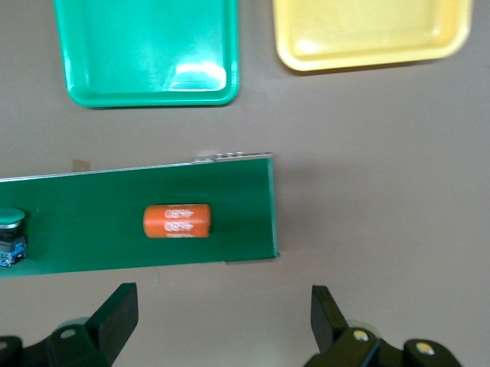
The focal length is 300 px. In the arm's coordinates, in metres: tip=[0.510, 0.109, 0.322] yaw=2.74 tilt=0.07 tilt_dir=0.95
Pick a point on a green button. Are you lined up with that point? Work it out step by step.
Green button: at (11, 215)
Spot straight below the gripper: (240, 192)
Gap right in the picture ~ -0.328 m
Gap up in the picture ~ -0.028 m
Picture right, in the arm's axes = (cos(yaw), sin(yaw)) = (cos(2.74), sin(2.74)) = (-0.920, 0.391)
Picture up, in the arm's axes = (-sin(yaw), cos(yaw)) = (-0.391, -0.920)
Move = gap right * picture right + gap up * picture up = -0.328 * (-0.920, 0.391) + (-0.028) * (-0.391, -0.920) = (0.313, -0.102) m
Target = tip + move = (0.510, 0.109) + (0.313, -0.102) = (0.823, 0.007) m
Distance to move = sqrt(0.313**2 + (-0.102)**2) = 0.329 m
Lined up (within 0.02 m)? 0.329 >= 0.02, so no
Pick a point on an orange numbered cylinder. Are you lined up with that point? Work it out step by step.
Orange numbered cylinder: at (182, 221)
Spot straight below the gripper: (240, 192)
Gap right in the picture ~ -0.074 m
Gap up in the picture ~ -0.028 m
Picture right, in the arm's axes = (cos(yaw), sin(yaw)) = (cos(2.74), sin(2.74)) = (-0.920, 0.391)
Picture up, in the arm's axes = (-sin(yaw), cos(yaw)) = (-0.391, -0.920)
Move = gap right * picture right + gap up * picture up = -0.074 * (-0.920, 0.391) + (-0.028) * (-0.391, -0.920) = (0.079, -0.003) m
Target = tip + move = (0.510, 0.109) + (0.079, -0.003) = (0.589, 0.106) m
Distance to move = sqrt(0.079**2 + (-0.003)**2) = 0.079 m
Lined up (within 0.02 m)? 0.079 >= 0.02, so no
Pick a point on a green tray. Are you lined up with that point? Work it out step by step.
Green tray: at (143, 53)
Spot straight below the gripper: (240, 192)
Gap right in the picture ~ -0.143 m
Gap up in the picture ~ 0.203 m
Picture right, in the arm's axes = (cos(yaw), sin(yaw)) = (cos(2.74), sin(2.74)) = (-0.920, 0.391)
Picture up, in the arm's axes = (-sin(yaw), cos(yaw)) = (-0.391, -0.920)
Move = gap right * picture right + gap up * picture up = -0.143 * (-0.920, 0.391) + 0.203 * (-0.391, -0.920) = (0.052, -0.243) m
Target = tip + move = (0.510, 0.109) + (0.052, -0.243) = (0.562, -0.134) m
Distance to move = sqrt(0.052**2 + (-0.243)**2) = 0.249 m
Lined up (within 0.02 m)? 0.249 >= 0.02, so no
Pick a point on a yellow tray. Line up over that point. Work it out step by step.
Yellow tray: at (320, 34)
Spot straight below the gripper: (240, 192)
Gap right in the picture ~ 0.122 m
Gap up in the picture ~ 0.225 m
Picture right, in the arm's axes = (cos(yaw), sin(yaw)) = (cos(2.74), sin(2.74)) = (-0.920, 0.391)
Picture up, in the arm's axes = (-sin(yaw), cos(yaw)) = (-0.391, -0.920)
Move = gap right * picture right + gap up * picture up = 0.122 * (-0.920, 0.391) + 0.225 * (-0.391, -0.920) = (-0.200, -0.159) m
Target = tip + move = (0.510, 0.109) + (-0.200, -0.159) = (0.310, -0.050) m
Distance to move = sqrt((-0.200)**2 + (-0.159)**2) = 0.256 m
Already lined up (within 0.02 m)? 0.256 >= 0.02, so no
